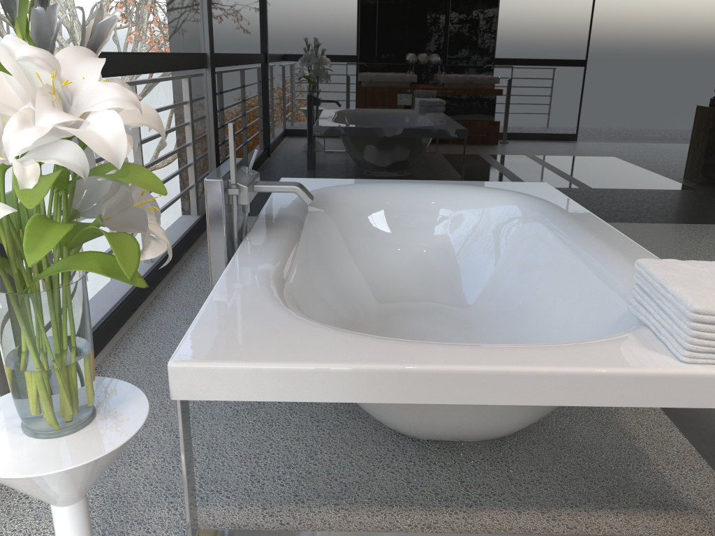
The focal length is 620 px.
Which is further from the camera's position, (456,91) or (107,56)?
(456,91)

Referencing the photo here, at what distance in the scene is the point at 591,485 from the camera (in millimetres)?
1668

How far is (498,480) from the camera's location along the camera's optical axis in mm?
1681

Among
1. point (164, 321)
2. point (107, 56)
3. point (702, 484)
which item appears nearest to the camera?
point (702, 484)

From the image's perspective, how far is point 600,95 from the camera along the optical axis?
4086mm

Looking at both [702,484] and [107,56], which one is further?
[107,56]

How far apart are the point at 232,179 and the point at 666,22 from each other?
3.33m

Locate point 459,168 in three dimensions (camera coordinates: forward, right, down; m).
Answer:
(4.24, 0.70, -0.64)

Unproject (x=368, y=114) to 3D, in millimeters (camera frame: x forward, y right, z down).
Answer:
(4123, 72, -979)

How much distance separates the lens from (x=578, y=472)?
1.72 metres

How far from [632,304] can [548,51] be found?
293cm

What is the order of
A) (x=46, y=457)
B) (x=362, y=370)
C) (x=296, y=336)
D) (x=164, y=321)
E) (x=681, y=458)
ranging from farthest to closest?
(x=164, y=321) → (x=681, y=458) → (x=296, y=336) → (x=362, y=370) → (x=46, y=457)

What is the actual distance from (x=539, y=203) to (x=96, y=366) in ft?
6.21

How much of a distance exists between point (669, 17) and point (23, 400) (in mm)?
4260

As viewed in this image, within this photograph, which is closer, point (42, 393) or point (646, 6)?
point (42, 393)

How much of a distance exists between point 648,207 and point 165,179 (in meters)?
3.81

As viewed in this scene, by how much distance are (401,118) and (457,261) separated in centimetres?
159

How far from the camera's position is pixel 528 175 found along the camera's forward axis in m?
4.25

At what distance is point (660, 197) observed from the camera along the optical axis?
4.30m

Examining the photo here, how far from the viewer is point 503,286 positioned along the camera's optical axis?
2.63m

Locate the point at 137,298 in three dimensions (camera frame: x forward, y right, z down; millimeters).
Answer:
(2752, -976, 162)

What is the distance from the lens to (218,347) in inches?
50.8

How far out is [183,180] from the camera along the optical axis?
6.04m
